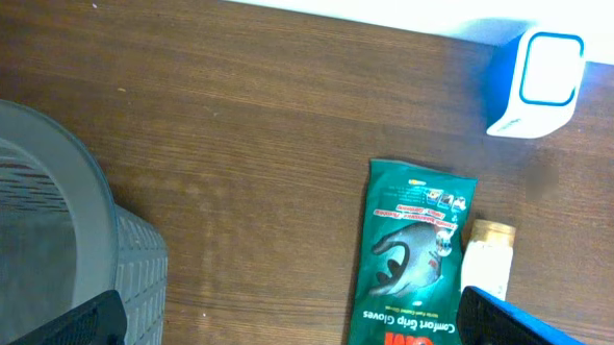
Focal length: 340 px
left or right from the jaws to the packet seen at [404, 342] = Right
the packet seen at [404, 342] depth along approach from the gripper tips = 21 cm
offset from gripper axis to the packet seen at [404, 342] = 13 cm to the right and 27 cm down
